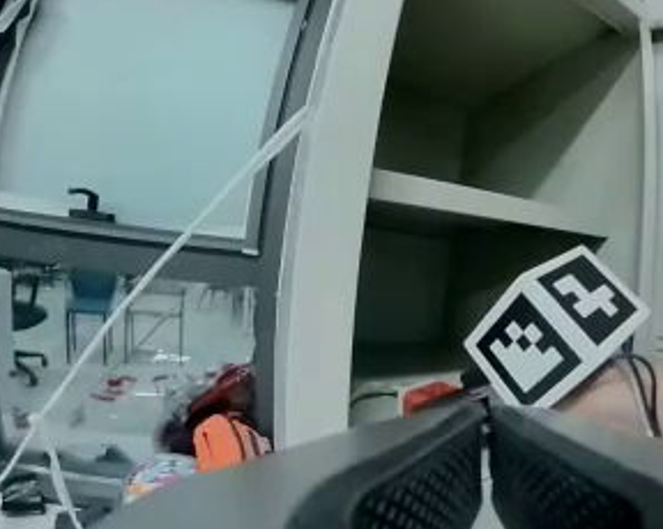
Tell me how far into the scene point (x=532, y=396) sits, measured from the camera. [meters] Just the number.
0.163
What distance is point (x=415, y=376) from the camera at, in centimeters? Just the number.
44.2
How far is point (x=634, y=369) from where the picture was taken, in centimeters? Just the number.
13.9
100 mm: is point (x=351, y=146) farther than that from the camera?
yes
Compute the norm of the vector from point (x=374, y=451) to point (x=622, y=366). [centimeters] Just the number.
16.3
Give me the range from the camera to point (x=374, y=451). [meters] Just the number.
0.080
